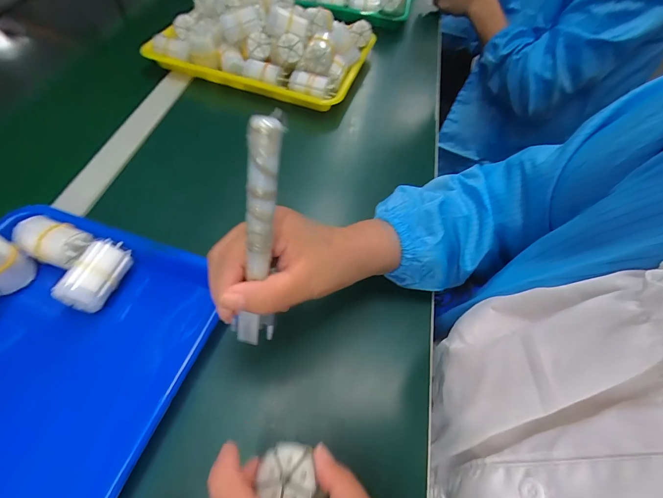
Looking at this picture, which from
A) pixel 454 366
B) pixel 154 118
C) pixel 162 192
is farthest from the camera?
pixel 162 192

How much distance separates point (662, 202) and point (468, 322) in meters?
0.128

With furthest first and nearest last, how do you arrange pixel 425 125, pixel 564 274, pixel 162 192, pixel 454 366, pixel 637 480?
pixel 425 125, pixel 162 192, pixel 454 366, pixel 564 274, pixel 637 480

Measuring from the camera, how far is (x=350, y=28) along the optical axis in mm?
591

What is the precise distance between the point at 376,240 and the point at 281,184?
3.317ft

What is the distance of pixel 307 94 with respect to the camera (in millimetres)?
503

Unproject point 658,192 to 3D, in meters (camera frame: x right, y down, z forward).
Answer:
(0.162, -0.028, 0.166)

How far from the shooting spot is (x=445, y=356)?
10.03 inches

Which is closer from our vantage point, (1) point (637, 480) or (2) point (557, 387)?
(1) point (637, 480)

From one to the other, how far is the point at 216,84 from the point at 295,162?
0.603m

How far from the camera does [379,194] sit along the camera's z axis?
1.490 meters

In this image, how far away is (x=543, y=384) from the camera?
0.590 ft

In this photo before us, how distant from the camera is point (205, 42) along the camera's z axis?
20.42 inches

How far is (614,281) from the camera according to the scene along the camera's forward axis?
0.576ft

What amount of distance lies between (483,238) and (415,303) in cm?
9.2

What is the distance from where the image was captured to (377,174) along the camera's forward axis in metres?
1.357

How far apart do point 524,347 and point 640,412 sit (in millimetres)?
53

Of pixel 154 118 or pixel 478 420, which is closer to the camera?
pixel 478 420

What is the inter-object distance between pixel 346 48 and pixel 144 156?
1.456 ft

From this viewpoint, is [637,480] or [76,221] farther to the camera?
[76,221]

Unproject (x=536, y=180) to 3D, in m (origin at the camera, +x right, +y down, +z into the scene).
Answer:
(0.170, -0.057, 0.279)

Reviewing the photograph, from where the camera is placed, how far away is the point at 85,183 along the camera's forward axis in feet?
2.325

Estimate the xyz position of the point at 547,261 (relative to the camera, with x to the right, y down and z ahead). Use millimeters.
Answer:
(145, 9, 227)
